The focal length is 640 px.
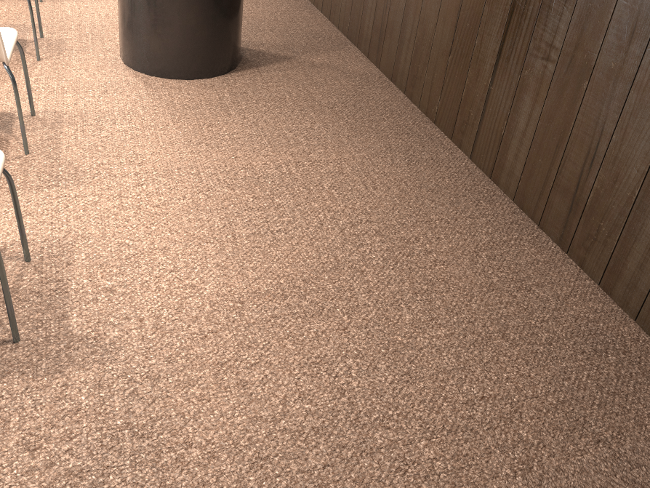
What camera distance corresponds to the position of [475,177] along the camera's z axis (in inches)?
133

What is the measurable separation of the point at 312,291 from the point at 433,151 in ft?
4.65

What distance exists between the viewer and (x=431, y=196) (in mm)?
3166

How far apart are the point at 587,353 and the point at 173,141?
2171 millimetres

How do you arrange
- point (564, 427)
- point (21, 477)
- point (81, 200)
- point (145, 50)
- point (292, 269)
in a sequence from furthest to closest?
point (145, 50), point (81, 200), point (292, 269), point (564, 427), point (21, 477)

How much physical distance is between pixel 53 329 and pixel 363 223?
1.35 meters

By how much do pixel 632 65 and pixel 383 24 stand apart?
223cm

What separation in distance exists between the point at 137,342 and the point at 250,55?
274cm

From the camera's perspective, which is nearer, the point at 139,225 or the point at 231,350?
the point at 231,350

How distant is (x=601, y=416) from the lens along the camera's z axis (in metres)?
2.20

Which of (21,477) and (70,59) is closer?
(21,477)

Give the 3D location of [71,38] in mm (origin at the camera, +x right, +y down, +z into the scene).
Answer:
(-1754, -1414, 4252)

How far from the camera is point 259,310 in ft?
7.86

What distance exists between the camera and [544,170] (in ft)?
9.73

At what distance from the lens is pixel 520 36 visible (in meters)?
2.97

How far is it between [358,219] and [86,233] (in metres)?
1.17

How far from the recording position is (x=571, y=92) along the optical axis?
272cm

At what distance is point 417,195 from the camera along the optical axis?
3.16 meters

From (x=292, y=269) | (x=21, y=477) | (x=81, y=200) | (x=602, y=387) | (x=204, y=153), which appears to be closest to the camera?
(x=21, y=477)

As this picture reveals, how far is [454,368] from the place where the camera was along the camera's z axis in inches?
90.1

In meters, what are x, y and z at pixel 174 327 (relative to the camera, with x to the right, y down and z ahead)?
(-0.52, 0.29, 2.28)

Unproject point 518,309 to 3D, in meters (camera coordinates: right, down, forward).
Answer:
(0.76, 0.25, 2.57)

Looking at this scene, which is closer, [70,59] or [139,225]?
[139,225]
